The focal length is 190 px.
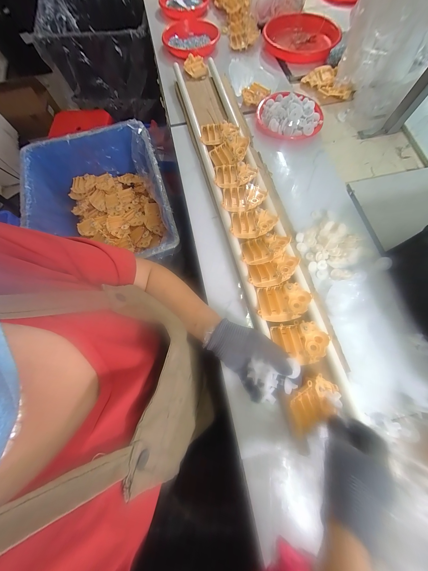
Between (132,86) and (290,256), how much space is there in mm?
1408

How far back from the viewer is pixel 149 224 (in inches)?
27.86

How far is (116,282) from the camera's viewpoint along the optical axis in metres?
0.264

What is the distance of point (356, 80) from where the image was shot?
55.8cm

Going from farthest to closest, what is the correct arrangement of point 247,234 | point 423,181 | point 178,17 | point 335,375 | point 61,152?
point 178,17 > point 61,152 > point 423,181 > point 247,234 > point 335,375

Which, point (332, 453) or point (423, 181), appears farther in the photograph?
point (423, 181)

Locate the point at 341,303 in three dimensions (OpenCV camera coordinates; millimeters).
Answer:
(262, 37, 382)

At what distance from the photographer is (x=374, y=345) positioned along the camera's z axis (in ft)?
1.206

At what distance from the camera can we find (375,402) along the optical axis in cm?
33.5

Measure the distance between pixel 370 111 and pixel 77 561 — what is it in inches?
36.22

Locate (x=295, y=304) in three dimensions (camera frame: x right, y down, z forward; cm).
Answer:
(15.8, 3.7, 35.6)

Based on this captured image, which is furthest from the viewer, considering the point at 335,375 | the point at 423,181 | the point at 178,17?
the point at 178,17

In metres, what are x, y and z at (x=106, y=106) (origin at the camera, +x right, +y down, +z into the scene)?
(-0.650, -1.077, 1.116)

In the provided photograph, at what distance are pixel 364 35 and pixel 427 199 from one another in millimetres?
442

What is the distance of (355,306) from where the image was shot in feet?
1.243

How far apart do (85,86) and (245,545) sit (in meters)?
1.996

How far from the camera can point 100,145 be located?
69.9 centimetres

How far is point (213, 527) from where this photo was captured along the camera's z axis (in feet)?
1.463

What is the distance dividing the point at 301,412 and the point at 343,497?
4.49 inches

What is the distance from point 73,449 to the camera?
0.146 metres

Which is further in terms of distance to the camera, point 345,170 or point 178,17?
point 178,17

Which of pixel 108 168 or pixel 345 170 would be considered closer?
pixel 345 170

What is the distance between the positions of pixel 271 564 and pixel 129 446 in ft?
1.095
